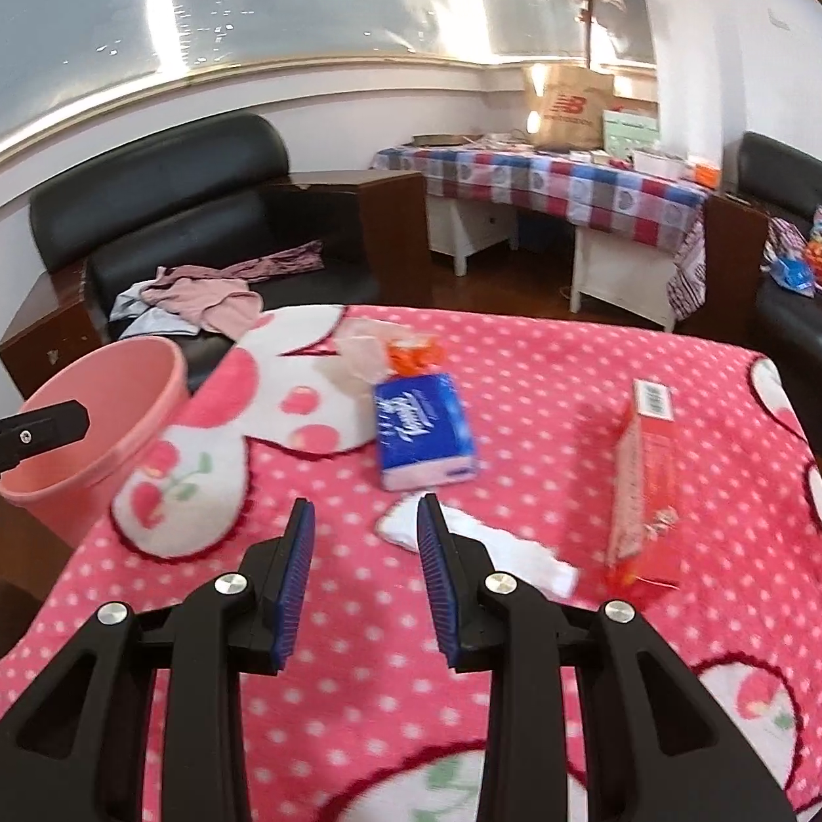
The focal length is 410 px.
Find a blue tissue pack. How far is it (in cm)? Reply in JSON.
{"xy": [422, 431], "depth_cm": 22.7}
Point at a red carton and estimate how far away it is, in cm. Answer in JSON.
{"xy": [641, 490], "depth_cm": 15.8}
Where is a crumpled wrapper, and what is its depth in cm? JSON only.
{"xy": [382, 352], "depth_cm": 26.8}
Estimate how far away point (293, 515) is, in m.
0.11
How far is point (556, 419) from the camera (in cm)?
25.3
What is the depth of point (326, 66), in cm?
112.6
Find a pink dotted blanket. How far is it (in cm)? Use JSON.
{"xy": [527, 431], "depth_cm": 25.0}
